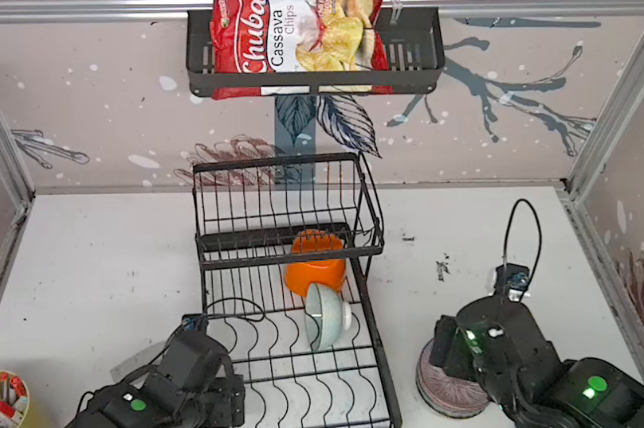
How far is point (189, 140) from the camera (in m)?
1.18
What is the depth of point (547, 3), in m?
0.93
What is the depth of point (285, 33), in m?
0.90
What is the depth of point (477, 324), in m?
0.57
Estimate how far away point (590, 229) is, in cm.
122.0
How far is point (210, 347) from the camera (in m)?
0.67
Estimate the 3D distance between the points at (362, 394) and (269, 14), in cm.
61.0
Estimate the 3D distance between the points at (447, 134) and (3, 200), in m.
0.94
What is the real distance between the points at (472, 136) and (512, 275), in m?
0.59
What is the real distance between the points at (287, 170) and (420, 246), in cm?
32.5
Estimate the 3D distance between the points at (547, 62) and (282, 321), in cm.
67.6
